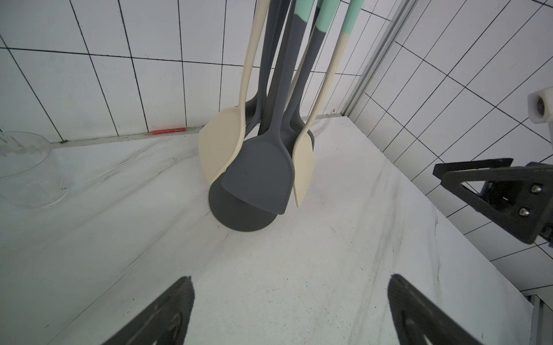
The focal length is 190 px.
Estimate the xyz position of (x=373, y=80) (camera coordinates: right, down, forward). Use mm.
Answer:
(300, -299, 667)

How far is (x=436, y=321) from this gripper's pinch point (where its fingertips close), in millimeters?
59

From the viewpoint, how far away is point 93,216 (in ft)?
0.901

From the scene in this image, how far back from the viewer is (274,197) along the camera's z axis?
26.9 cm

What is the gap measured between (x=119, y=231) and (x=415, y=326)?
13.75 inches

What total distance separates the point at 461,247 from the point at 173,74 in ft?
2.538

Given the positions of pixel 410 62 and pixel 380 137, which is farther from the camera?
pixel 380 137

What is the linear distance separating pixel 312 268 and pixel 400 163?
0.500 m

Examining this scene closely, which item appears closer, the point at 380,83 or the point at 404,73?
the point at 404,73

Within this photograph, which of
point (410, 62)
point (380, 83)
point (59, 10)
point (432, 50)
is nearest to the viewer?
point (59, 10)

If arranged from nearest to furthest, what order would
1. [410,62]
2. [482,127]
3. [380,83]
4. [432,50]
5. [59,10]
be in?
[59,10] → [482,127] → [432,50] → [410,62] → [380,83]

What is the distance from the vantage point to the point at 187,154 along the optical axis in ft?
1.284

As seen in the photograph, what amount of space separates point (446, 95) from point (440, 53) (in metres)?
0.103

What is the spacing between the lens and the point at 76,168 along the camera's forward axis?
306 millimetres

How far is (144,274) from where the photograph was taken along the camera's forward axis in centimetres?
25.5

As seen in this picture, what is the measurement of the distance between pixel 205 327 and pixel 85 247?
184 millimetres

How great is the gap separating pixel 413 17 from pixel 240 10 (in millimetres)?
487

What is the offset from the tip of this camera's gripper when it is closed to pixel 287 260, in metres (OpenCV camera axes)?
(0.002, 0.088, 0.236)

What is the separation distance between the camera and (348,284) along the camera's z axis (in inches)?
13.44

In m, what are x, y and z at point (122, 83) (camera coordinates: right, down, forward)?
(-0.299, -0.154, 0.355)

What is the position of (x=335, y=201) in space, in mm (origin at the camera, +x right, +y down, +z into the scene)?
(114, 61, 451)

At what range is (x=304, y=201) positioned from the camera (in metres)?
0.420

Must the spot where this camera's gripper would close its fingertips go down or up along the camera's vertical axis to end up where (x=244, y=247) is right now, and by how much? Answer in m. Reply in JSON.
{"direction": "down", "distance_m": 0.064}

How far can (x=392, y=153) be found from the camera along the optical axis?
0.669 meters

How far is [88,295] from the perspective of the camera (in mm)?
227

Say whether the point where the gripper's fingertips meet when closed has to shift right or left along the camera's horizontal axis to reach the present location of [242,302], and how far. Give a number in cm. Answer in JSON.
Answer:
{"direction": "left", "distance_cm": 6.1}

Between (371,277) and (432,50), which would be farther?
(432,50)
